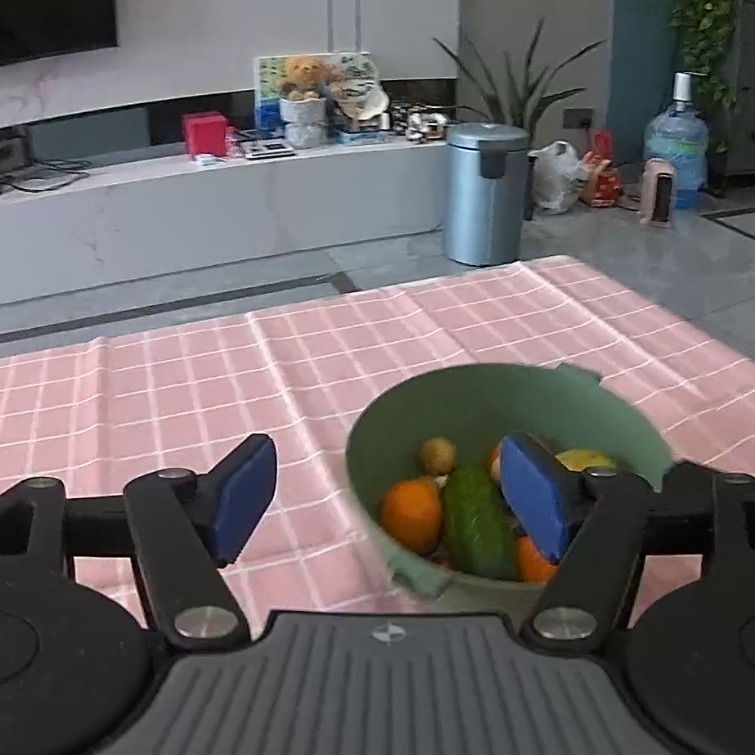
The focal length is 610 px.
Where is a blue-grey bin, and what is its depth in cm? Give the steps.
Pixel: (487, 191)
Edge pixels: (447, 193), (525, 197)
Size in the image = √((525 − 447)² + (197 − 193)²) = 78 px
Real size ≈ 22.8 cm
Distance = focal length × real size / size in the image = 610 × 22.8 / 78 = 178.3 cm
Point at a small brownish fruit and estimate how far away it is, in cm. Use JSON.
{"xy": [438, 455], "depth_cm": 39.5}
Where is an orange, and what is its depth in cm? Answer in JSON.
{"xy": [412, 514], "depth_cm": 34.1}
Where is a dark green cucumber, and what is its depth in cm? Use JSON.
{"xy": [478, 523], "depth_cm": 31.1}
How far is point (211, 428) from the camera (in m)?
0.479
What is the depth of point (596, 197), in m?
2.282
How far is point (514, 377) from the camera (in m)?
0.415
